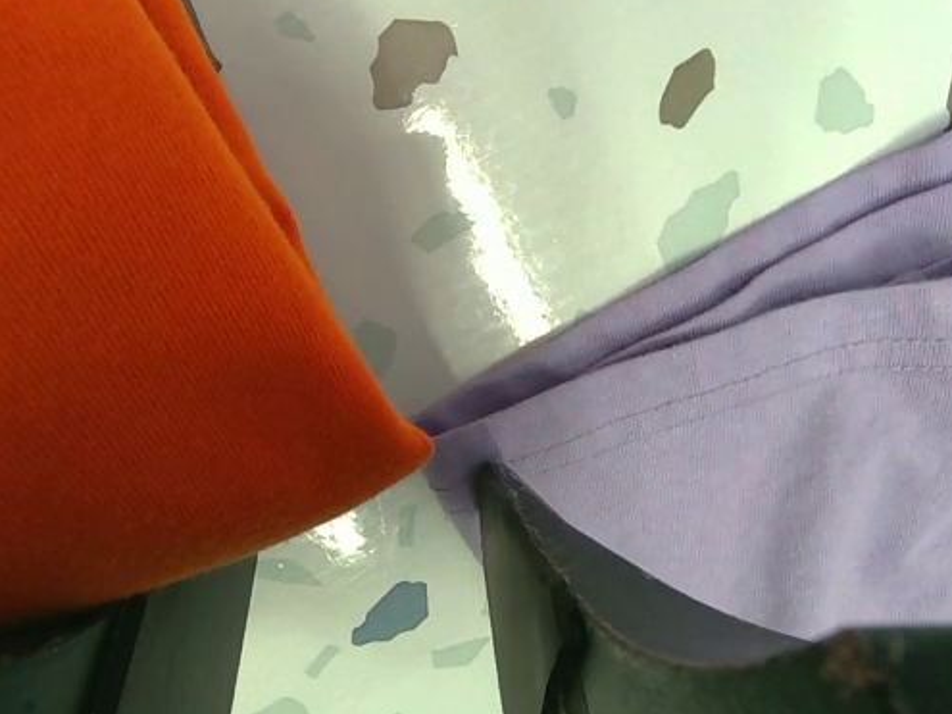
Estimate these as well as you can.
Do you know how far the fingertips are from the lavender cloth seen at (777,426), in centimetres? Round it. About 9 cm.
